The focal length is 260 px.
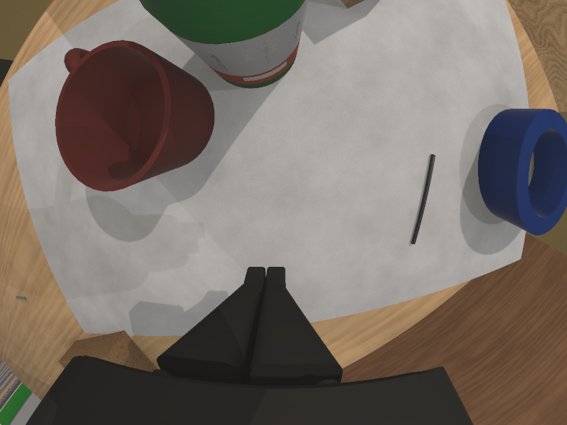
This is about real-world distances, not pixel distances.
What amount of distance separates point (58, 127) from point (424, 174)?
0.245 metres

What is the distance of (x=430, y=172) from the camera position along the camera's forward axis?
0.178 metres

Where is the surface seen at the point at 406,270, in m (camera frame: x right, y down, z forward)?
(0.108, 0.051, 0.207)

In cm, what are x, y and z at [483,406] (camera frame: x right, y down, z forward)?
(28.0, 27.2, 21.4)

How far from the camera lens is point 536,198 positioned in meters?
0.169

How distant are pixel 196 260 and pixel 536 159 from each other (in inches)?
13.55

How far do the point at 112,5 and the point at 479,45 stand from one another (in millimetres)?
318

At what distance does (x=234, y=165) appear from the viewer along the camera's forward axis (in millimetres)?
180

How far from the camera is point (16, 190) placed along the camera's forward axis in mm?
180

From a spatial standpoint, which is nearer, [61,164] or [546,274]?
[61,164]

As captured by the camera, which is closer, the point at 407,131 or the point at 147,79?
the point at 147,79

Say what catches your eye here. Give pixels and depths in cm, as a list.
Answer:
- mug [129,116]: 16.2 cm

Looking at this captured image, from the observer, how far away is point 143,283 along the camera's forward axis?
20.8cm

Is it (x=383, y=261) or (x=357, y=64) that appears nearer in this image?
(x=357, y=64)

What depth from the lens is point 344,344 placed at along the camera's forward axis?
0.231 metres

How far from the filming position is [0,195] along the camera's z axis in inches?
7.09

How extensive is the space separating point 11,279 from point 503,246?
0.621m

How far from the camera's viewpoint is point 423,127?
17.2 cm
